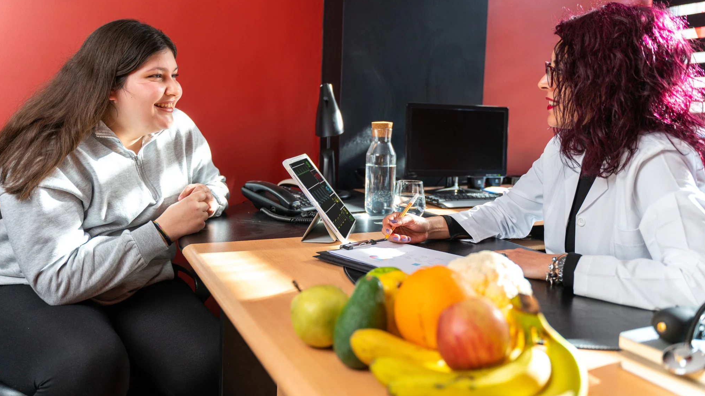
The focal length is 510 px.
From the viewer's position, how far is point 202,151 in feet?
6.62

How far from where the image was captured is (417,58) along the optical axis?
265 centimetres

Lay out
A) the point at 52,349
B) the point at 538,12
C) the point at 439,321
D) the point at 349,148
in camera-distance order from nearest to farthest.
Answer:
the point at 439,321, the point at 52,349, the point at 349,148, the point at 538,12

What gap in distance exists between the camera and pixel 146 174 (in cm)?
170

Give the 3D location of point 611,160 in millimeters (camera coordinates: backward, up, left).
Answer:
(-1211, 89, -613)

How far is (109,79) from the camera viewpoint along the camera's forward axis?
1.53 meters

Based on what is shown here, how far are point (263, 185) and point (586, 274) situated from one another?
45.9 inches

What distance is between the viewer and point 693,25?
303 cm

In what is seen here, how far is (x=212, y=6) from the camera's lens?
2.33 meters

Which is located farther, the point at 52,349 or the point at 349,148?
the point at 349,148

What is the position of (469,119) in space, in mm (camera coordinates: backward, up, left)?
(-2552, 393, -586)

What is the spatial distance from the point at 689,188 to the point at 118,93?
155 centimetres

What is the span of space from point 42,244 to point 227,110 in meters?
1.31

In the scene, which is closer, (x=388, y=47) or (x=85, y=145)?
(x=85, y=145)

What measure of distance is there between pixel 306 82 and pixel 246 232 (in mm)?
1331

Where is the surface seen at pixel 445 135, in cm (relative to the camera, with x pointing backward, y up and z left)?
(-251, 31, -45)

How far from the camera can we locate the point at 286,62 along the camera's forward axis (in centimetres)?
258

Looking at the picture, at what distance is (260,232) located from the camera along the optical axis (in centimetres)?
155

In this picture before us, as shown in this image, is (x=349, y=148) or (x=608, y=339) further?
(x=349, y=148)

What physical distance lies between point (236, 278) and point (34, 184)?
0.64 meters

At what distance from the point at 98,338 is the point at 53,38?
1.35 metres

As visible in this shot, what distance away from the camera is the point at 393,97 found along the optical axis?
2.62 meters

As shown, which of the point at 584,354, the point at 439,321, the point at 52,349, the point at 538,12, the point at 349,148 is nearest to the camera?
the point at 439,321
